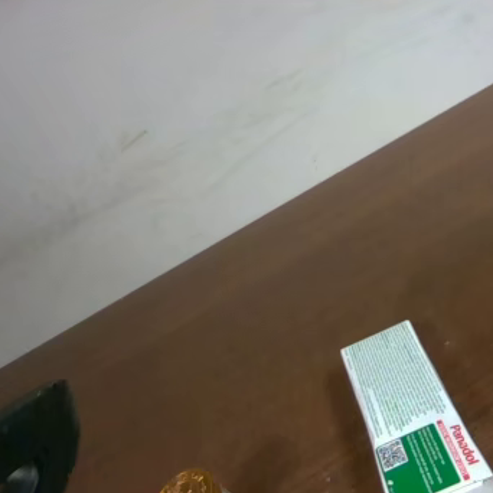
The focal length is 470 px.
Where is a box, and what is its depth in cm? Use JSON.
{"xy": [428, 456], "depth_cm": 23.0}
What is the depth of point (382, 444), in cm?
24.6
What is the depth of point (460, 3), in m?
0.595
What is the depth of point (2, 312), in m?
0.608
